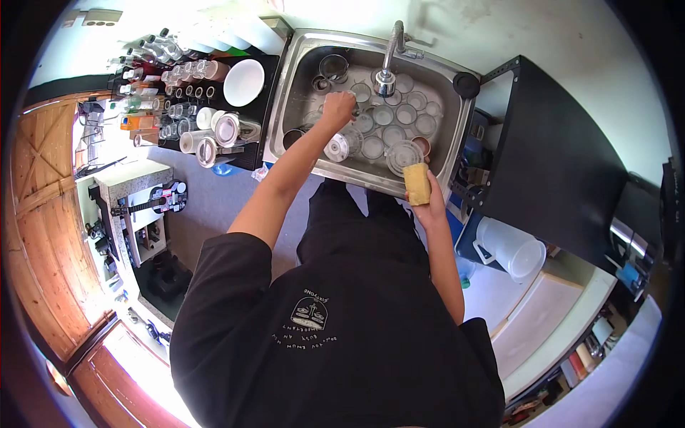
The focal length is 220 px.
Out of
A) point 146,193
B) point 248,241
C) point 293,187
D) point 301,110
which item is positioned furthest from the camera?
point 146,193

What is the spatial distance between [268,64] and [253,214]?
1.818 feet

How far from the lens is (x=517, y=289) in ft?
2.62

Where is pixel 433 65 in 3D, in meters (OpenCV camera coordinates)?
(0.282, -0.461, 0.531)

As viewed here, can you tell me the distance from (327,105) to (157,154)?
2414 mm

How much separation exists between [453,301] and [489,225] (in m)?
0.34

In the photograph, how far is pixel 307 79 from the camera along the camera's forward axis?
698mm

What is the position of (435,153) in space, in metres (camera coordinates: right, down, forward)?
(0.331, -0.214, 0.721)

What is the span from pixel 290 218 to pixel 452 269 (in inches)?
57.18

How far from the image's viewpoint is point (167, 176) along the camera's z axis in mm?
1624

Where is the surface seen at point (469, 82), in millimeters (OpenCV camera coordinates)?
(396, -410, 512)

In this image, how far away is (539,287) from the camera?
2.094 ft

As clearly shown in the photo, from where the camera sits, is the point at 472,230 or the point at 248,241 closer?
the point at 248,241

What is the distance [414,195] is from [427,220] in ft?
0.24

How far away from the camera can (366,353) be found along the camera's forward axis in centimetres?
20.9

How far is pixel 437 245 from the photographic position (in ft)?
1.54

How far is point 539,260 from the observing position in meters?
0.44

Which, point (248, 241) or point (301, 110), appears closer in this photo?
point (248, 241)

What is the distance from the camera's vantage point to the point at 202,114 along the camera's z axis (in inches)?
23.37

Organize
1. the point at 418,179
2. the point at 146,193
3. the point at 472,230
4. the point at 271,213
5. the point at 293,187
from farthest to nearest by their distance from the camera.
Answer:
the point at 146,193 > the point at 472,230 > the point at 418,179 > the point at 293,187 > the point at 271,213

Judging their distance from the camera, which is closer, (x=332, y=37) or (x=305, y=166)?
(x=305, y=166)

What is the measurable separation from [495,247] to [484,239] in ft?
0.25

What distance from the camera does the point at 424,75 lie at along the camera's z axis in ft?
1.94
